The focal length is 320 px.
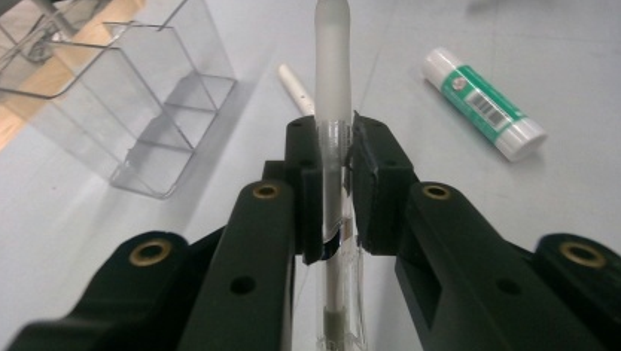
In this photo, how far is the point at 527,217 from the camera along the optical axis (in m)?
0.185

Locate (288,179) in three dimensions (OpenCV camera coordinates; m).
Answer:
(-0.006, 0.001, 0.086)

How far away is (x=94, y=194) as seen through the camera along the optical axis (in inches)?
9.50

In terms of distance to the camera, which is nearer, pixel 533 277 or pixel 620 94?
pixel 533 277

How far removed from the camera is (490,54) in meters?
0.259

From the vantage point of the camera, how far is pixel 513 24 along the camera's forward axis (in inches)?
10.82

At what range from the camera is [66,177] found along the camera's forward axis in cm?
25.6

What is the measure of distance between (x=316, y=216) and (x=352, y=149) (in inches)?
1.21

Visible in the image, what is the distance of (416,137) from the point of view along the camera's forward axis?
226mm

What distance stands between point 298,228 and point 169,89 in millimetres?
166

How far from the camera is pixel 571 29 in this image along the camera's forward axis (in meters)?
0.262

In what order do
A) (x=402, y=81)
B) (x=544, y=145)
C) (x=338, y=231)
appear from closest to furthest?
(x=338, y=231) < (x=544, y=145) < (x=402, y=81)

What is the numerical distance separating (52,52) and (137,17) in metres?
0.224

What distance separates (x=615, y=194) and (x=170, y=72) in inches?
10.98

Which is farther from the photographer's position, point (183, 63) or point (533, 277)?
point (183, 63)

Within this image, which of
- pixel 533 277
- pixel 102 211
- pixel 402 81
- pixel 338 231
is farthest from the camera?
pixel 402 81

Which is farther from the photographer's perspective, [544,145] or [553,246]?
[544,145]

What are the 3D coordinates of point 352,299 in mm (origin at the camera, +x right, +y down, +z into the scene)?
(14, 41, 105)

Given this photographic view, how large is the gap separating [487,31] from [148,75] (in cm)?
27.0

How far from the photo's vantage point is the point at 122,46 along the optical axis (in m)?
0.170

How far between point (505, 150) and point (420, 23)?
0.159m

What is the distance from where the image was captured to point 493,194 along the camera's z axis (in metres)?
0.196

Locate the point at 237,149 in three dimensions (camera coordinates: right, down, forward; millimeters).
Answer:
(-55, -20, 243)
